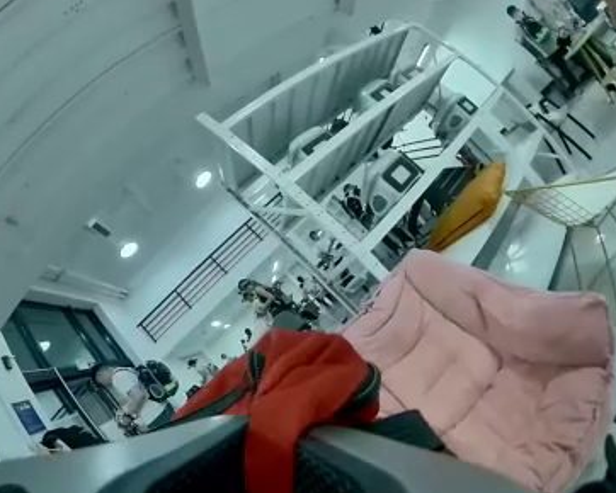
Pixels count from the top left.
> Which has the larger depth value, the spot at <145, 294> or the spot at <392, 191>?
The spot at <145, 294>.
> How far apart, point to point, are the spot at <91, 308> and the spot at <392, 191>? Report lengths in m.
7.10 m.
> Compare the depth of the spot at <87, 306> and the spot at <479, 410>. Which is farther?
The spot at <87, 306>.
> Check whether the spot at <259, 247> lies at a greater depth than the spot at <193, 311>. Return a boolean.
True
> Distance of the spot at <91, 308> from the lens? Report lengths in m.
4.96 m.
